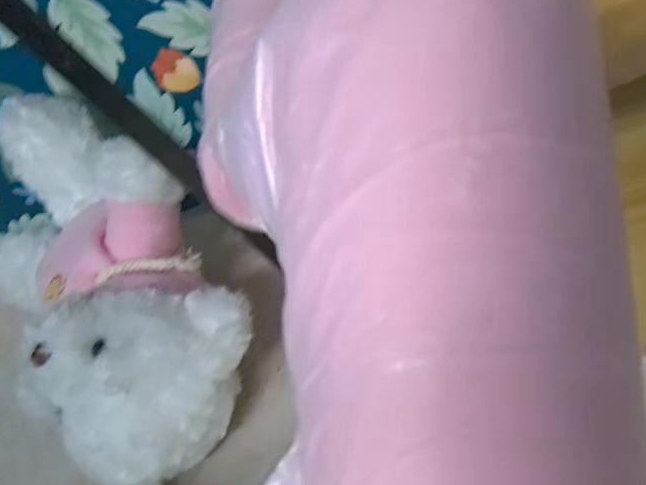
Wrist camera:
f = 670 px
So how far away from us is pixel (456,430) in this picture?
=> 74mm
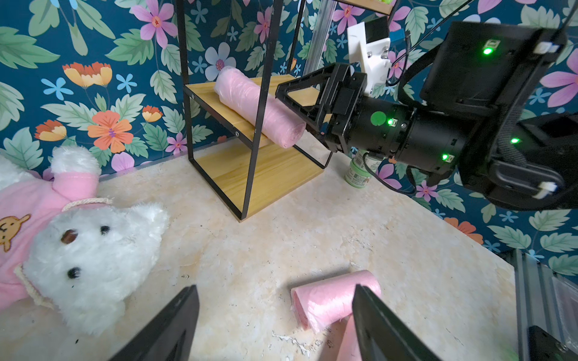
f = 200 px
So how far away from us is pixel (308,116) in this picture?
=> 214mm
